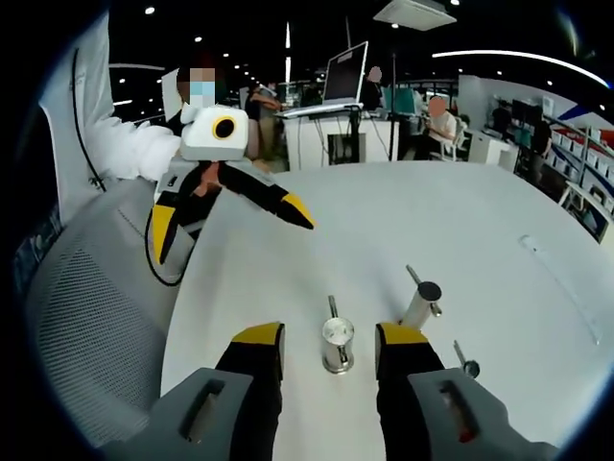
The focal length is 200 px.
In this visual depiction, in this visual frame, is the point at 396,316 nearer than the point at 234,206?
Yes

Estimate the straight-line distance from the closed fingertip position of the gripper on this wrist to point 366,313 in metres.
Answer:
0.074

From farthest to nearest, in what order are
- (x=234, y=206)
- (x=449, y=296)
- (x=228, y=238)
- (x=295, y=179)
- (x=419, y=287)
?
(x=295, y=179)
(x=234, y=206)
(x=228, y=238)
(x=449, y=296)
(x=419, y=287)

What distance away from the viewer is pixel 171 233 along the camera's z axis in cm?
12.4

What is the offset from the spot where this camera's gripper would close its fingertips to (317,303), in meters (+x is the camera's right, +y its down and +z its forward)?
(-0.007, 0.008, 0.074)

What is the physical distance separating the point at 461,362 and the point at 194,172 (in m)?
0.274

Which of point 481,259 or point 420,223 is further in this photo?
point 420,223

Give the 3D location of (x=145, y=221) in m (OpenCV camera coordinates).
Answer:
(-0.261, -0.020, 0.221)

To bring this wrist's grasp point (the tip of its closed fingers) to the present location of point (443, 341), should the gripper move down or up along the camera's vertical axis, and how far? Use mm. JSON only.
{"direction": "down", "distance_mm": 38}

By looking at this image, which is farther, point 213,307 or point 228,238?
point 228,238

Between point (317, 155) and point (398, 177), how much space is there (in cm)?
153.3

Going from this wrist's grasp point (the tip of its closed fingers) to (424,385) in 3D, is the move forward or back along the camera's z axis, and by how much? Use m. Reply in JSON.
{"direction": "back", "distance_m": 0.082}

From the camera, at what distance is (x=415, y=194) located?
15.31 inches

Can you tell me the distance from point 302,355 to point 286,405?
0.049m

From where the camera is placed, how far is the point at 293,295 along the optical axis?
20.9cm

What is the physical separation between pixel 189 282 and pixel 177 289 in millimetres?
42

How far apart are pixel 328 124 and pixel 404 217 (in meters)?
1.737

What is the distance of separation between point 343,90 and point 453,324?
2.472 ft

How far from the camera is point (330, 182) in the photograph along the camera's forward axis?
451mm

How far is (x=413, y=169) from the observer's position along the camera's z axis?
0.518 metres

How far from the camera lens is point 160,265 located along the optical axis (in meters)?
0.229

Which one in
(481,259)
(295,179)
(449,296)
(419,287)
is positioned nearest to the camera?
(419,287)

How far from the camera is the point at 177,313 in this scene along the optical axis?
0.607ft

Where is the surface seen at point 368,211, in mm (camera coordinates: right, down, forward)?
(84, -39, 339)

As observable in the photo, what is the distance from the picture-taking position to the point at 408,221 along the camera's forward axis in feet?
1.013

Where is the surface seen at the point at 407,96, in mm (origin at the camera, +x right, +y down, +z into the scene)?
(734, -1158, 1300)

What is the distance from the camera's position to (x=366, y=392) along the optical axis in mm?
122
